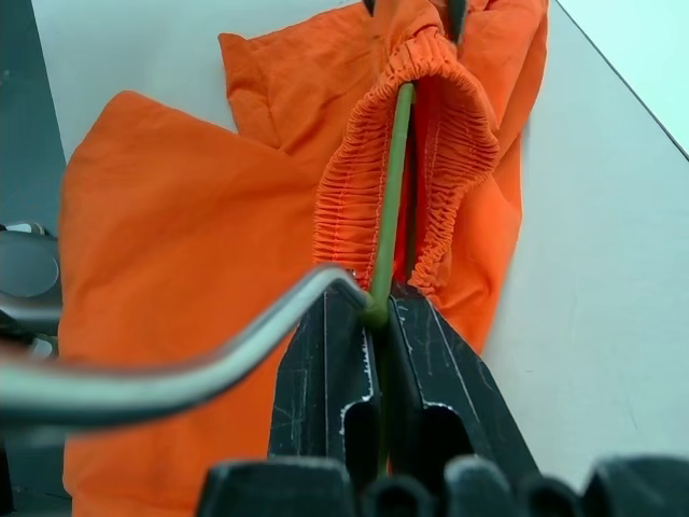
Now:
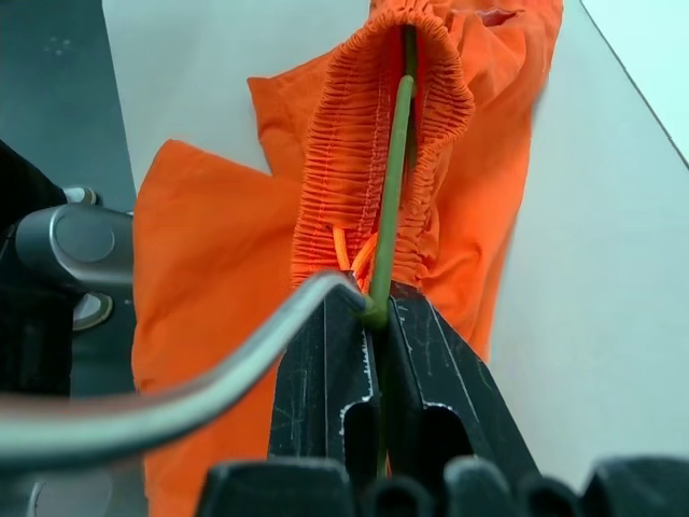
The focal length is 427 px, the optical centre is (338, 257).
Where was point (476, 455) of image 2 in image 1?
on the gripper
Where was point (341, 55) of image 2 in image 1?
moved
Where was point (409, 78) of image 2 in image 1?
moved
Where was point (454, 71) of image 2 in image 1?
moved
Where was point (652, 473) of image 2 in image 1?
on the gripper
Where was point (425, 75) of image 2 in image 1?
moved
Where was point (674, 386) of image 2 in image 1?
out of view
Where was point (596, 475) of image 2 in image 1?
on the gripper
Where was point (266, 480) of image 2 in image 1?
on the gripper
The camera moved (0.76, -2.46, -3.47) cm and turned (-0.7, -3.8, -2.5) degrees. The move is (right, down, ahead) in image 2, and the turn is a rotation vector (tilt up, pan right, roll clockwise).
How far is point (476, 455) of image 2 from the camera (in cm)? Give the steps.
Match in image 1: it moves with the camera, so can't triangulate
Depth by eye ≈ 5.5 cm
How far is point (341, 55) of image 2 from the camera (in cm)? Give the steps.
Match in image 1: it moved, so can't triangulate
Depth by eye ≈ 11.8 cm
